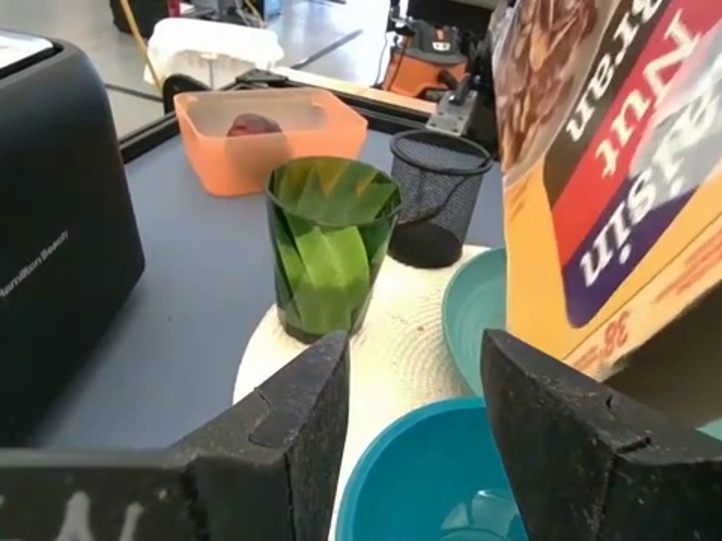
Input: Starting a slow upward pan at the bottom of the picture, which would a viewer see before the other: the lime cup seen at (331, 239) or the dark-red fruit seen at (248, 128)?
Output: The lime cup
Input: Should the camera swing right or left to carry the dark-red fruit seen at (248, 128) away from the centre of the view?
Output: Right
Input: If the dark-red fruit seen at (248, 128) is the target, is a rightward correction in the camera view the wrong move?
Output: Yes
